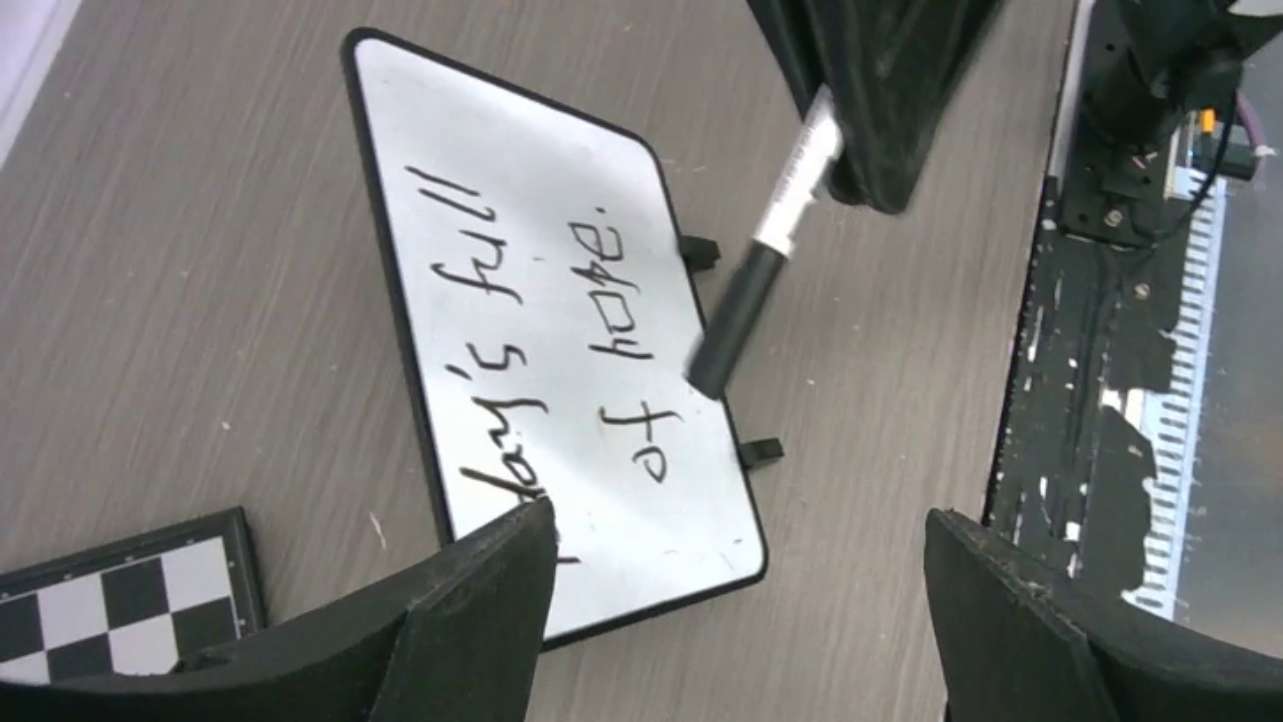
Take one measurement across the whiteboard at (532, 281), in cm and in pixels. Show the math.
Real size: about 29.5 cm
Edge pixels: (474, 71), (626, 621)
Apparent size = sqrt((626 - 474)^2 + (621 - 71)^2) = 571 px
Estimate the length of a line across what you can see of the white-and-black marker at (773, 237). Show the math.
Real size: about 8.0 cm
Edge pixels: (701, 391), (834, 110)
Apparent size = sqrt((834 - 701)^2 + (391 - 110)^2) = 311 px
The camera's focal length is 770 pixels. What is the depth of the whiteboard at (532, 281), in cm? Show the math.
Depth = focal length * real size / apparent size = 770 * 29.5 / 571 = 39.8 cm
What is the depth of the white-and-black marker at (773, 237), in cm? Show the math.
Depth = focal length * real size / apparent size = 770 * 8.0 / 311 = 19.8 cm
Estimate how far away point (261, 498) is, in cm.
48.4
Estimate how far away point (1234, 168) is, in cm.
55.1
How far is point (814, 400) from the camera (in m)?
0.510
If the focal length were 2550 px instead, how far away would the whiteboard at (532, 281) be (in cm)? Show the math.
Depth = focal length * real size / apparent size = 2550 * 29.5 / 571 = 131.7 cm
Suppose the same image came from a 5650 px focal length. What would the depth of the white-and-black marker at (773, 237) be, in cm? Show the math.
Depth = focal length * real size / apparent size = 5650 * 8.0 / 311 = 145.3 cm
